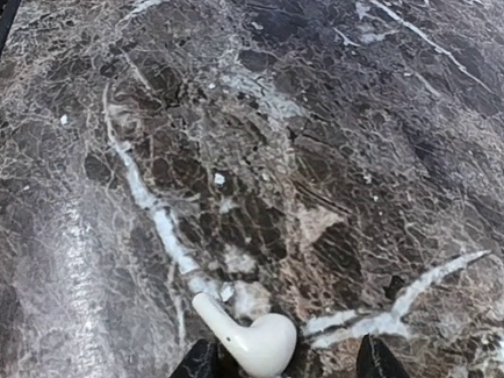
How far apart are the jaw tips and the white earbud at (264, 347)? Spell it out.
seven millimetres
